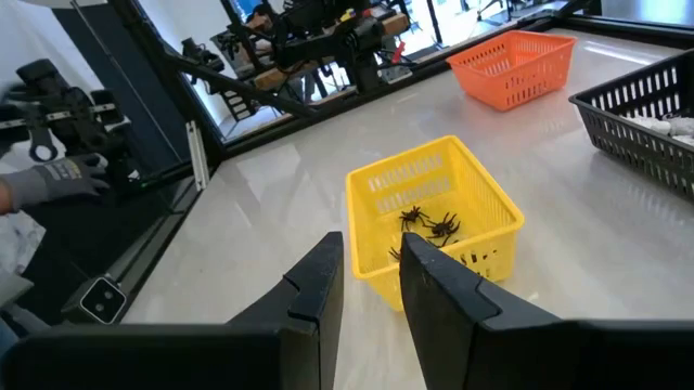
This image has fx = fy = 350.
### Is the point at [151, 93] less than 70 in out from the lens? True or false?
false

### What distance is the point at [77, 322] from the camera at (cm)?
About 38.9 cm from the camera.

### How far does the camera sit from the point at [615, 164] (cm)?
29.2 cm or so.

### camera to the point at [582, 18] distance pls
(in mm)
Looks like 625 mm.

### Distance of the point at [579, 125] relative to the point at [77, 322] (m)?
That's roughly 0.580 m.

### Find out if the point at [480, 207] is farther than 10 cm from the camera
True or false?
true

